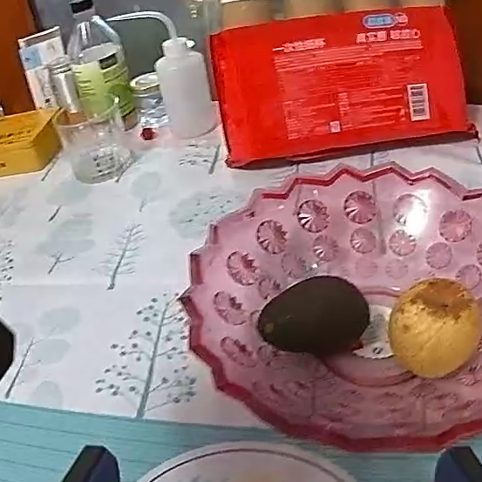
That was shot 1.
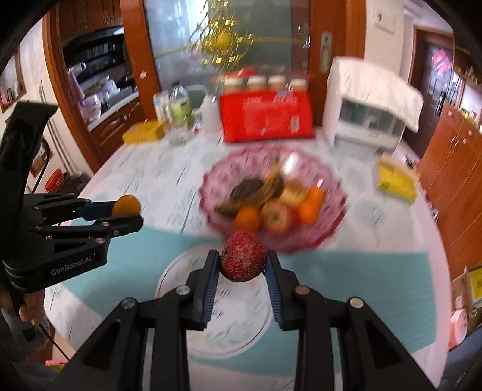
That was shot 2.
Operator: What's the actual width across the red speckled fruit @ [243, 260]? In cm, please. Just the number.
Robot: 2.8
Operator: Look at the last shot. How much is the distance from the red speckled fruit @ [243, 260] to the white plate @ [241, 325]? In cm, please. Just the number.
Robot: 20.9
